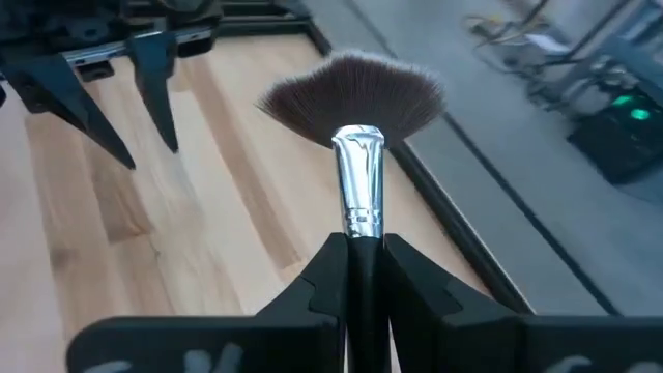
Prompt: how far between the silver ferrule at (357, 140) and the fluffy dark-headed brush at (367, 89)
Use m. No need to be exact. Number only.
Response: 0.02

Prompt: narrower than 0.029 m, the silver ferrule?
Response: yes

